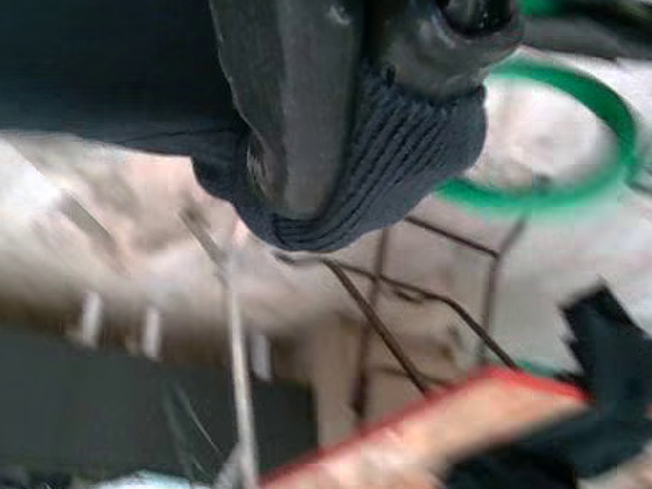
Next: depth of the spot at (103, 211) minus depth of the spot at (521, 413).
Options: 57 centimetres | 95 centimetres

57 centimetres

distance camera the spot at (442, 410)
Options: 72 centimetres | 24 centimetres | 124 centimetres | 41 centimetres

72 centimetres

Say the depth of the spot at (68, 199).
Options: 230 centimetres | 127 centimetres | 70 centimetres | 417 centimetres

127 centimetres

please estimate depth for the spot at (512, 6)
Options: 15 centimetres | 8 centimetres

8 centimetres

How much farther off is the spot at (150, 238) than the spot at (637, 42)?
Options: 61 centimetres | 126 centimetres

126 centimetres

